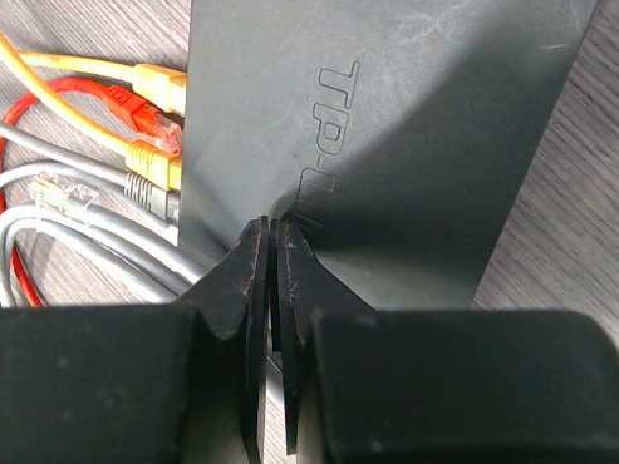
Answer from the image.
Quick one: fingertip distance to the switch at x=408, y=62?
6.5 centimeters
